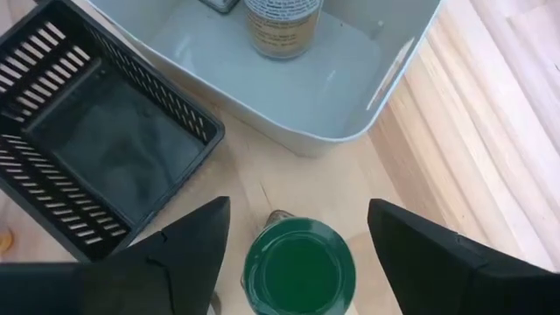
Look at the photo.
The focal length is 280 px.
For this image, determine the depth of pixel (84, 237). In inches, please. 6.6 in
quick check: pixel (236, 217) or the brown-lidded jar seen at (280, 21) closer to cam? The brown-lidded jar seen at (280, 21)
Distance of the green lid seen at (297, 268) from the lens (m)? 0.110 m
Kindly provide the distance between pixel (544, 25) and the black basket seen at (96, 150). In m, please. 0.410 m
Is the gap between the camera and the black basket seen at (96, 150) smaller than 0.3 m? Yes
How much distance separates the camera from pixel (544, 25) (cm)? 26.2 cm
